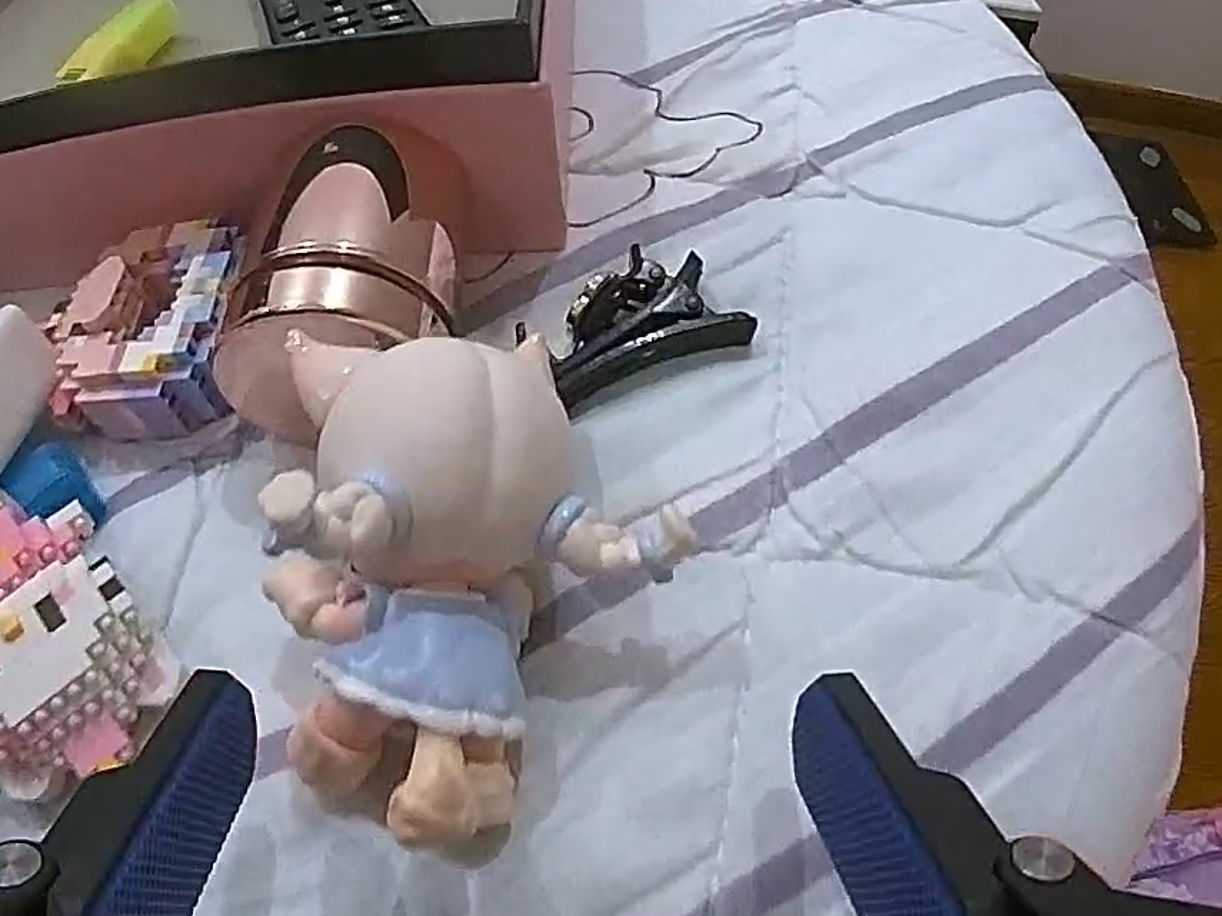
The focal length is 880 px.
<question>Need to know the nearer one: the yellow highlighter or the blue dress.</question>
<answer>The blue dress.</answer>
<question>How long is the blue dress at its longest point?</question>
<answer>About 2.8cm.</answer>
